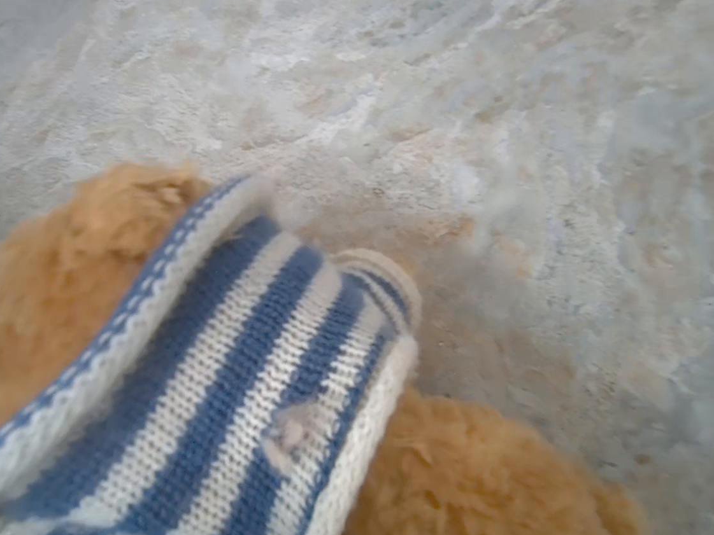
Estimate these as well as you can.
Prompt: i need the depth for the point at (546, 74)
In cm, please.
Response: About 24.1 centimetres

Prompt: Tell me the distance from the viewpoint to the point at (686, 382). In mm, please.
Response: About 179 millimetres

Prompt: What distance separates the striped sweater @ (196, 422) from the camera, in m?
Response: About 0.078 metres

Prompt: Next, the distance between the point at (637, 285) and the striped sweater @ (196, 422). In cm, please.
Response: About 19.0 centimetres

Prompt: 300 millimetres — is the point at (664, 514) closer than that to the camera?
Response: Yes

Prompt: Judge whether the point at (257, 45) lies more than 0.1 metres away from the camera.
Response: Yes

